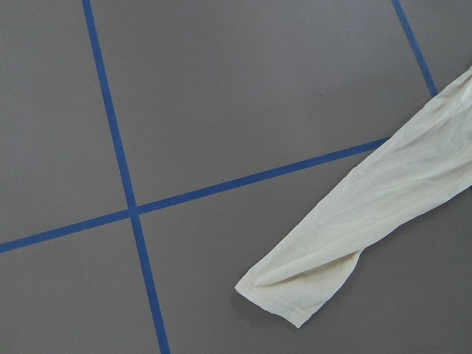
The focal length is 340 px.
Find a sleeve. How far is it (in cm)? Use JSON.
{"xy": [420, 169], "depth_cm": 41.2}
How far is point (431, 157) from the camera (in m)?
0.416
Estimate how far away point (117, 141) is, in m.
0.412
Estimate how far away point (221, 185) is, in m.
0.405
